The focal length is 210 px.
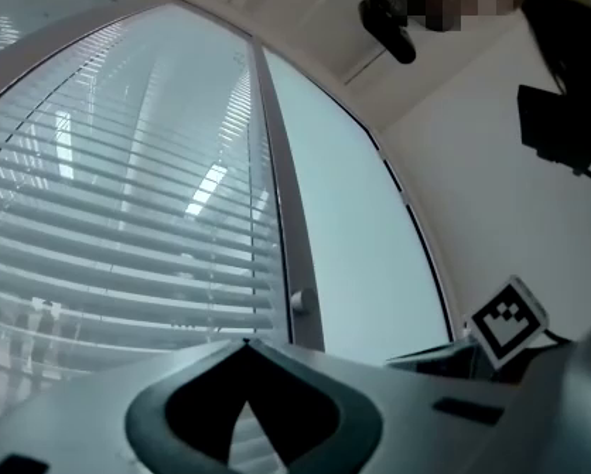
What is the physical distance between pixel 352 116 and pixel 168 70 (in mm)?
1242

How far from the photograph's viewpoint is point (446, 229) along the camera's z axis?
1157 mm

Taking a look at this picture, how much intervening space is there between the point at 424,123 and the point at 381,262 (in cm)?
137.6

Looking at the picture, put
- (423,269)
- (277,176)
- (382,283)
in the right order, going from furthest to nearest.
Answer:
(423,269), (382,283), (277,176)

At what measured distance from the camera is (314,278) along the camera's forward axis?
0.279 metres

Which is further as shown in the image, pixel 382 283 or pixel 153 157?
pixel 382 283

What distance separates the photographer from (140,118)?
213mm

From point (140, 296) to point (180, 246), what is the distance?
0.208 feet

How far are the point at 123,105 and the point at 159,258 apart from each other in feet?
0.736

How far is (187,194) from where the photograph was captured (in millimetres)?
223

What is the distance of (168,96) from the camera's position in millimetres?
263

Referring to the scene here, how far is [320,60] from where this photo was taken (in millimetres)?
2050

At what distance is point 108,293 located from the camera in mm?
129

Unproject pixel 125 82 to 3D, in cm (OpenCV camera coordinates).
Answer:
(-24.2, -23.6, 21.0)

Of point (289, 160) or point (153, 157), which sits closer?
point (153, 157)

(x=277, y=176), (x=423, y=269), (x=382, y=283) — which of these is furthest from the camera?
(x=423, y=269)

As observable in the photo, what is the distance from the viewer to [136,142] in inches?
7.68

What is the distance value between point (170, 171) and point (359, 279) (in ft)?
1.259

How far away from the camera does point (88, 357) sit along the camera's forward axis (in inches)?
3.91

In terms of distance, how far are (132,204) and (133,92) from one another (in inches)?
7.82

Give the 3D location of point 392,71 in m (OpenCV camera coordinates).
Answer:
(1.048, -1.639, 1.812)

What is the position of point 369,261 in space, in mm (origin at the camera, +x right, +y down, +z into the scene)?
(172, 55, 495)

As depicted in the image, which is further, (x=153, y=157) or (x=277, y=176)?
(x=277, y=176)
